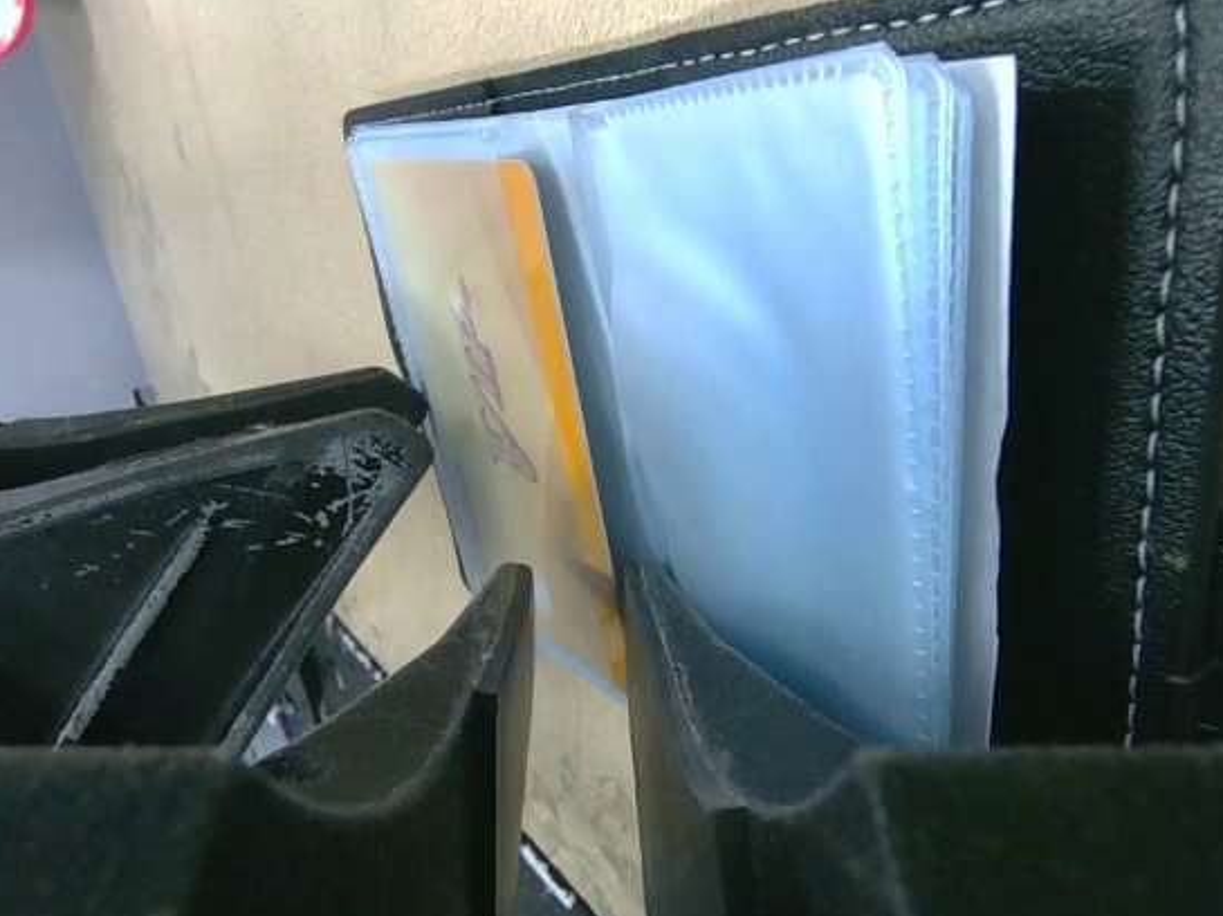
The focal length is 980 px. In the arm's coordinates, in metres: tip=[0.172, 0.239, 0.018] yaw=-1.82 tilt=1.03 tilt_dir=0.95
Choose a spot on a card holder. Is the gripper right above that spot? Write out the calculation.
Card holder: pixel (1123, 16)
Where the gripper would land: (598, 573)
Gap right in the picture ~ 0.058 m
Gap up in the picture ~ 0.086 m
Picture right, in the arm's axes = (cos(yaw), sin(yaw)) = (cos(-1.82), sin(-1.82)) = (-0.247, -0.969)
Picture up, in the arm's axes = (-sin(yaw), cos(yaw)) = (0.969, -0.247)
Move = gap right * picture right + gap up * picture up = 0.058 * (-0.247, -0.969) + 0.086 * (0.969, -0.247) = (0.069, -0.077) m
New position = tip + move = (0.172, 0.239) + (0.069, -0.077) = (0.241, 0.162) m
Length of the move = sqrt(0.069**2 + (-0.077)**2) = 0.103 m
Lined up (within 0.02 m)? 0.103 >= 0.02, so no
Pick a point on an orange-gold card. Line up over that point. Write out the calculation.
Orange-gold card: pixel (456, 207)
Where the gripper would land: (598, 573)
Gap right in the picture ~ -0.031 m
Gap up in the picture ~ 0.050 m
Picture right, in the arm's axes = (cos(yaw), sin(yaw)) = (cos(-1.82), sin(-1.82)) = (-0.247, -0.969)
Picture up, in the arm's axes = (-sin(yaw), cos(yaw)) = (0.969, -0.247)
Move = gap right * picture right + gap up * picture up = -0.031 * (-0.247, -0.969) + 0.050 * (0.969, -0.247) = (0.056, 0.018) m
New position = tip + move = (0.172, 0.239) + (0.056, 0.018) = (0.228, 0.257) m
Length of the move = sqrt(0.056**2 + 0.018**2) = 0.059 m
Lined up before the move (within 0.02 m)? 0.059 >= 0.02, so no
